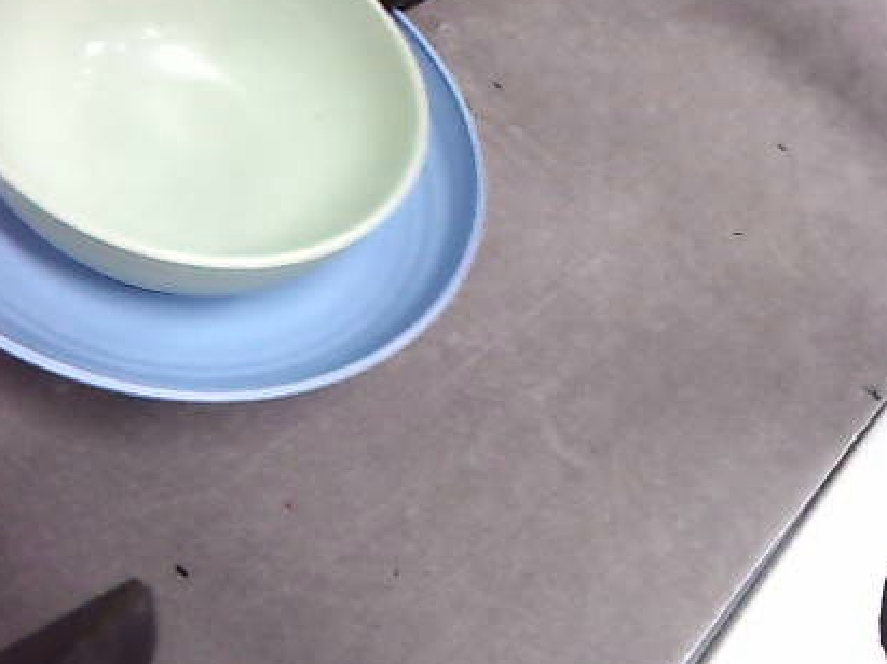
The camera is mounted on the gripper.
TCP to the plate at <244, 335> along tool axis: 242 mm.
fingertip distance (the bowl at <171, 65>): 333 mm.
the plate at <244, 335> L/R: Left.
